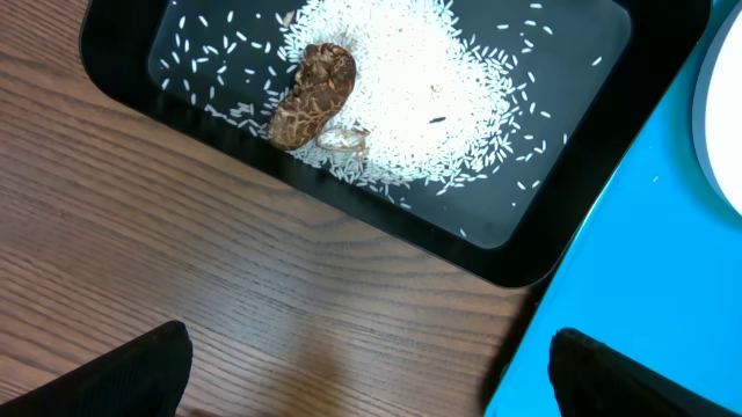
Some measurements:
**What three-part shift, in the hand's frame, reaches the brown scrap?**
1.2 inches to the left; 1.6 inches up; 5.3 inches forward

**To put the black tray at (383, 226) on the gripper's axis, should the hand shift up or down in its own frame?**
Down

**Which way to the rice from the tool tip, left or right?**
Right

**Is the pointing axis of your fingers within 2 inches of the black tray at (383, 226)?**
Yes

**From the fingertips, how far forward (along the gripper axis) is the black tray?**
About 4.9 inches

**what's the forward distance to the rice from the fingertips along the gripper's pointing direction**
About 6.4 inches

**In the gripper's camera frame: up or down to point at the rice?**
Up

